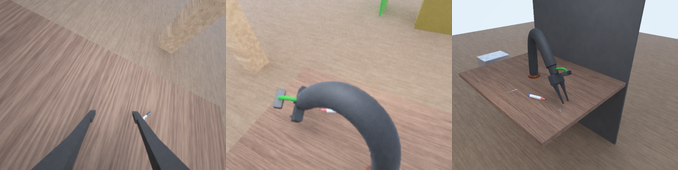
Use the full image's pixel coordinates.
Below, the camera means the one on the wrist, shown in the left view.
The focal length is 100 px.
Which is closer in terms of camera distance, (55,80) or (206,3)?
(55,80)

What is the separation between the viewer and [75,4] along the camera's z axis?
3.435 feet

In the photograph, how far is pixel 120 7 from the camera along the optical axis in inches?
50.23

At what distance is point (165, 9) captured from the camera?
1660 mm

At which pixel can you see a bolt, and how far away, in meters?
(147, 115), 0.174 meters

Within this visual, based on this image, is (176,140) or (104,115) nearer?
(104,115)

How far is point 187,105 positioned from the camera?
21.9 centimetres

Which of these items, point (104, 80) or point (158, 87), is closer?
point (104, 80)

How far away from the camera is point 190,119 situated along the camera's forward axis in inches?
8.14

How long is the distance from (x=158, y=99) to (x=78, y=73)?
164 millimetres

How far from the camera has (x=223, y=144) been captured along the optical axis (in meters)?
0.21

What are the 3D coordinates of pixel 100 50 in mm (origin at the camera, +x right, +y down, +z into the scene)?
(-26, -71, 197)

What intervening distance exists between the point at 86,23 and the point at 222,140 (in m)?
1.22

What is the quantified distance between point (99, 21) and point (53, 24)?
1.06m

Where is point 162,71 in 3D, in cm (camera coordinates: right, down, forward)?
(56.5, -15.6, 110.8)

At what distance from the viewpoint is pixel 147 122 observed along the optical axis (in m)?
0.17

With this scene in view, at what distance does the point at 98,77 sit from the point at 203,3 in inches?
45.94

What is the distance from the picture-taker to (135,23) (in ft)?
4.13
